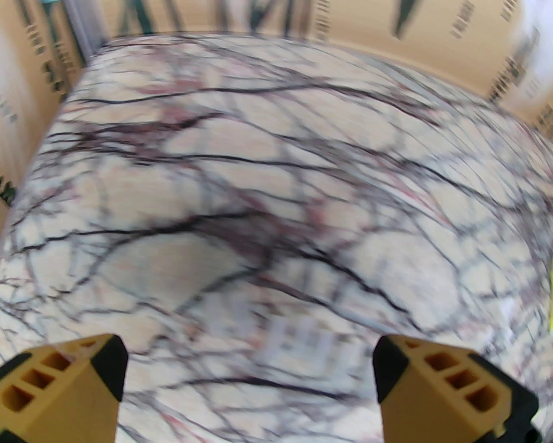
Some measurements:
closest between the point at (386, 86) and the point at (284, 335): The point at (284, 335).
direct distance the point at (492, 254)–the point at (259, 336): 282 millimetres.
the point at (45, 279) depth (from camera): 219 millimetres.
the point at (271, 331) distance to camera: 212 millimetres.
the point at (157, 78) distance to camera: 328 millimetres.
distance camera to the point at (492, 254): 239 millimetres.
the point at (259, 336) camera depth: 210 millimetres.
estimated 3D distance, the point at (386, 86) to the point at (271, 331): 341 millimetres.
